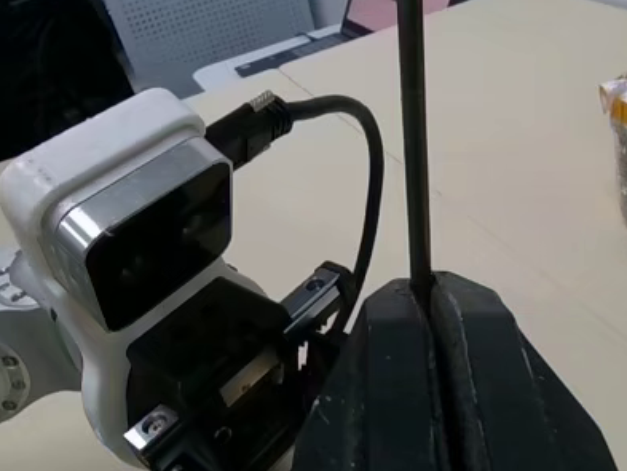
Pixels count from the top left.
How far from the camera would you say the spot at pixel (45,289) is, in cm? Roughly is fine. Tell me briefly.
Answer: The z-distance from the camera to the spot at pixel (45,289) is 16 cm.
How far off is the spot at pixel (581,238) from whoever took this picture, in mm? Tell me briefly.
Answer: The spot at pixel (581,238) appears at a camera distance of 421 mm.
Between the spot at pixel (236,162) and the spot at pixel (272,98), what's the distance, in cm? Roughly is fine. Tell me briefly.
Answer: From the spot at pixel (236,162) to the spot at pixel (272,98) it is 2 cm.
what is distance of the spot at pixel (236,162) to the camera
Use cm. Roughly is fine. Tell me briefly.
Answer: The range from the camera to the spot at pixel (236,162) is 18 cm.
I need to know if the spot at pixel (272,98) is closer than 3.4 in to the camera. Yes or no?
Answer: No
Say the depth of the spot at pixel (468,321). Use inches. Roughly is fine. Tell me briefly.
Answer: Measured from the camera, the spot at pixel (468,321) is 3 in away.
